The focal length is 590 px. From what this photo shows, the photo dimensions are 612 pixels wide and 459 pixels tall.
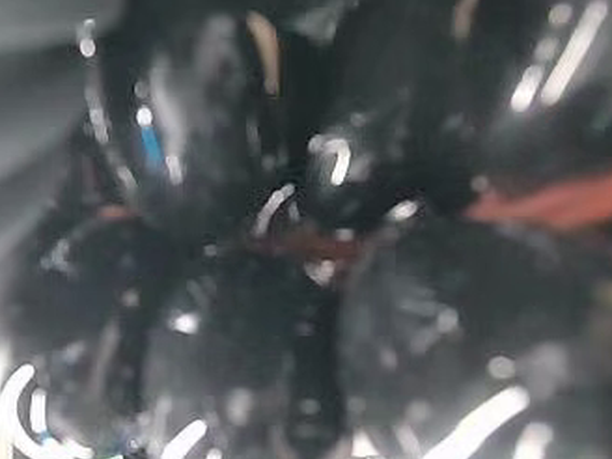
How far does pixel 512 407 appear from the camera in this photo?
0.207 ft

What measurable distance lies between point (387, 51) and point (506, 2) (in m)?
0.013

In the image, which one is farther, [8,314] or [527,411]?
[8,314]

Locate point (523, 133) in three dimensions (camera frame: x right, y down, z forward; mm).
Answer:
(24, -10, 78)

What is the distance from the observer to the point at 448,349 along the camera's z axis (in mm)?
67

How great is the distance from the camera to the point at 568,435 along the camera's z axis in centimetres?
6.1

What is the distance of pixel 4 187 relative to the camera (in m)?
0.074

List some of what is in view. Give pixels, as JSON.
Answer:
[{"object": "grapes", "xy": [366, 288]}]

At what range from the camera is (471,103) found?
8.0cm

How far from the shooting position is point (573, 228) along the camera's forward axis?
76mm

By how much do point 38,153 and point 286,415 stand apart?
4.7cm

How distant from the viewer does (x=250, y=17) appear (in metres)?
0.079

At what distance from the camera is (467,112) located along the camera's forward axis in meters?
0.080

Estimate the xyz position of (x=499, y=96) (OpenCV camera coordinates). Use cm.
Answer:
(2.1, -1.4, 7.8)

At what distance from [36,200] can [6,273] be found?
1.3 centimetres
